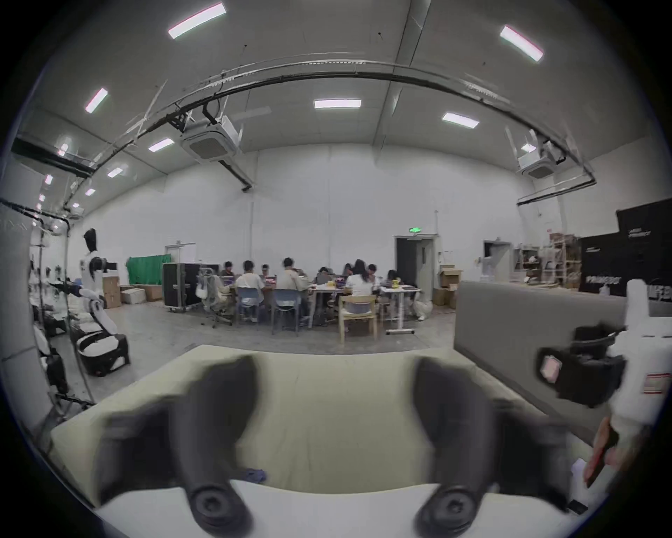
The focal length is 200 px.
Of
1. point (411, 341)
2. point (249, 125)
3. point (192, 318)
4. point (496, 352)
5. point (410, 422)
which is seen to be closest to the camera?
point (410, 422)

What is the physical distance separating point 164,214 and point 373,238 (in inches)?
330.23

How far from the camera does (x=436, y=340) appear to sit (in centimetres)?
268.2

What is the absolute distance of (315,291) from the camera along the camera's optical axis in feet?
11.869

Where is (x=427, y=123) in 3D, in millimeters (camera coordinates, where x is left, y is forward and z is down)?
(-2765, 4568, -4442)

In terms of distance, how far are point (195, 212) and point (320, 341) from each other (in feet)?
22.057

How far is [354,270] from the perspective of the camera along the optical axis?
3.070m

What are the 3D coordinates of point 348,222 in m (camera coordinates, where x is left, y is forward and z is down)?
(-0.382, 6.080, -1.464)

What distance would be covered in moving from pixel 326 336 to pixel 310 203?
4.375 metres

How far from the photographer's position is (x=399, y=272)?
6827 mm

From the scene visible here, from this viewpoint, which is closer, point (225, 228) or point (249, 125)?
point (249, 125)

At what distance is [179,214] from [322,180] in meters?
5.729

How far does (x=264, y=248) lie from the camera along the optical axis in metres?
6.067

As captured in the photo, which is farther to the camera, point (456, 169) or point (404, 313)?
point (456, 169)

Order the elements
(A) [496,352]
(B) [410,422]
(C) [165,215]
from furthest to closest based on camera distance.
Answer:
(C) [165,215] > (A) [496,352] > (B) [410,422]

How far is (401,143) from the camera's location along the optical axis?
19.129ft

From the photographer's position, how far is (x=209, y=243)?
6.056 m

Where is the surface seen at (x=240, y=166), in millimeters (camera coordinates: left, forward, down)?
(3437, 6039, -3748)

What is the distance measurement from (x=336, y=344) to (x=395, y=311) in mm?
1860

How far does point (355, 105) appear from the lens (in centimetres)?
412.4

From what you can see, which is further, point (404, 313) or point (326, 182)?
point (326, 182)

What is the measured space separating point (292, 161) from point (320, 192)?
5.106 ft

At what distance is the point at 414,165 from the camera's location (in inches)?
238.74
